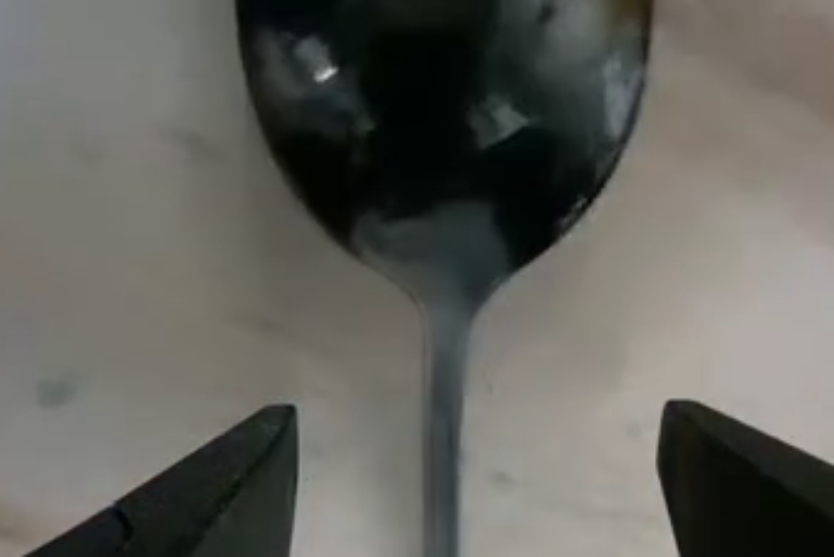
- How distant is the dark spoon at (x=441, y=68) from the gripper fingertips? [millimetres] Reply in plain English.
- The Euclidean distance from the gripper fingertips to the dark spoon at (x=441, y=68) is 49 millimetres.
